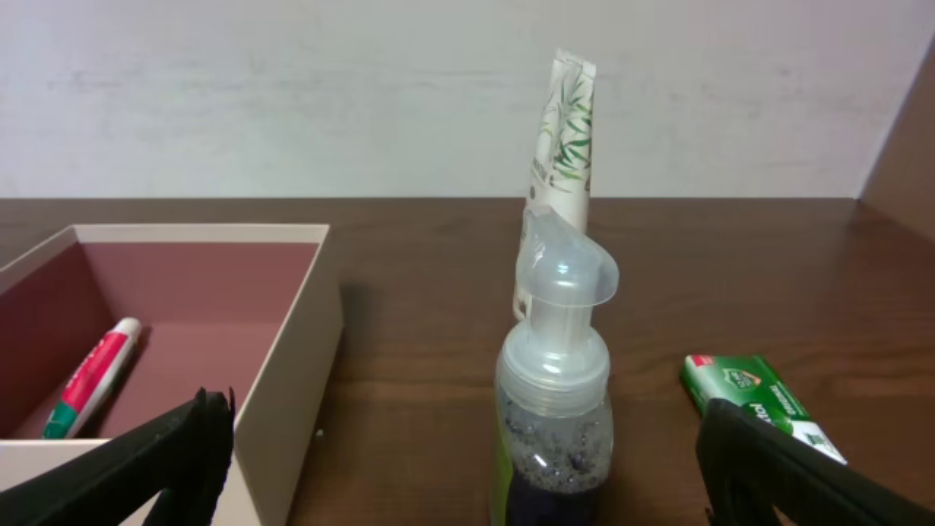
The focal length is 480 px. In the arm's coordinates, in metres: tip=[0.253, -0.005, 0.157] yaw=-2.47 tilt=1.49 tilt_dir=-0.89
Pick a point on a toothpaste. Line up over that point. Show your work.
Toothpaste: pixel (95, 374)
Spot straight below the gripper: below the picture
Error right in the picture ≈ -0.248 m
Error up in the picture ≈ 0.165 m
Picture right, in the arm's axes = (cos(yaw), sin(yaw)) = (cos(-2.47), sin(-2.47)) = (-0.783, -0.622)
Picture up, in the arm's axes = (-sin(yaw), cos(yaw)) = (0.622, -0.783)
Move = error right × picture right + error up × picture up = -0.248 × (-0.783, -0.622) + 0.165 × (0.622, -0.783) = (0.297, 0.025) m
New position = tip + move = (0.253, -0.005) + (0.297, 0.025) = (0.550, 0.020) m
Distance to move = √(0.297² + 0.025²) = 0.298 m
Lined up to begin with (within 0.02 m)? 0.298 ≥ 0.02, so no
